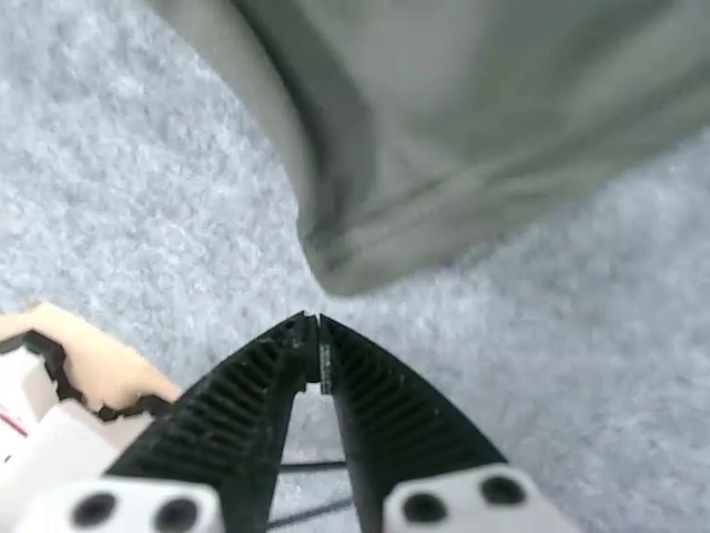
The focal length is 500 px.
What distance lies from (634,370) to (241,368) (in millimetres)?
121

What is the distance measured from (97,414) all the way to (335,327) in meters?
0.14

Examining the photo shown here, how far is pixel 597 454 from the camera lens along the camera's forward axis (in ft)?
0.59

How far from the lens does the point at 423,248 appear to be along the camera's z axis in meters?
0.15

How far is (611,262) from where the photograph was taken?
0.14 meters

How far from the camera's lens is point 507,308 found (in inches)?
5.97

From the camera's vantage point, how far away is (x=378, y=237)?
146 mm

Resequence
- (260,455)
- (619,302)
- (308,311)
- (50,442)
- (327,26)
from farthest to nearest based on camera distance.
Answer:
1. (50,442)
2. (308,311)
3. (619,302)
4. (327,26)
5. (260,455)

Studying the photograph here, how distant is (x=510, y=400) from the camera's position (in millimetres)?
172

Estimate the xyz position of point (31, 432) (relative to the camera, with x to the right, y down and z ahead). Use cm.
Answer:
(-12.4, 6.7, 19.7)

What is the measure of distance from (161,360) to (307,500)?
0.09 metres

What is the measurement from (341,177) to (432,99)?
1.25 inches

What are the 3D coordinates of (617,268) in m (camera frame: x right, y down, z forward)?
(0.073, 0.002, 0.138)

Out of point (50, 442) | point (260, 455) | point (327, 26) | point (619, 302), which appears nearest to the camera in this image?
point (260, 455)

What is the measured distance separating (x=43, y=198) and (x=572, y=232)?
0.524ft

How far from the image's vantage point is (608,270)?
0.14 metres

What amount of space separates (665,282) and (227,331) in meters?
0.14

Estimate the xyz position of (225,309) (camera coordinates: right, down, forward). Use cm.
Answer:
(-4.2, 1.7, 17.3)

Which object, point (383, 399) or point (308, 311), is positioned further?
point (308, 311)

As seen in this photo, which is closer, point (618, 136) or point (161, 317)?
point (618, 136)

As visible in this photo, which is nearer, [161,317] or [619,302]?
[619,302]

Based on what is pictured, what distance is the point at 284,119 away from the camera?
0.13 meters

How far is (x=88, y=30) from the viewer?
0.13 meters
